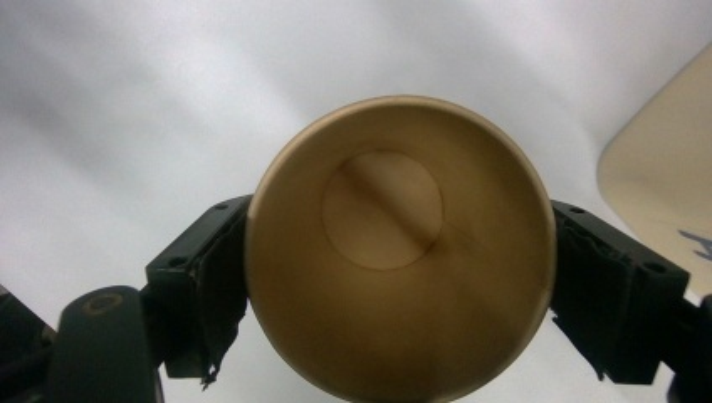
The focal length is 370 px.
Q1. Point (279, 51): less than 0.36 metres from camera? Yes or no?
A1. yes

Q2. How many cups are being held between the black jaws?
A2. There is one cup between the jaws.

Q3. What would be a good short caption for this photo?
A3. Gripper holding a tan cup

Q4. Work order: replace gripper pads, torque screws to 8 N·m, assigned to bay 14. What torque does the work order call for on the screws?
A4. 8 N·m

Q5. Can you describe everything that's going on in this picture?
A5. A black two-jaw gripper holds a round tan cup, and the camera looks down into its empty inside. Behind it is a pale, softly shaded white surface. At the right edge is part of a beige object with a rounded corner and a dark marking.

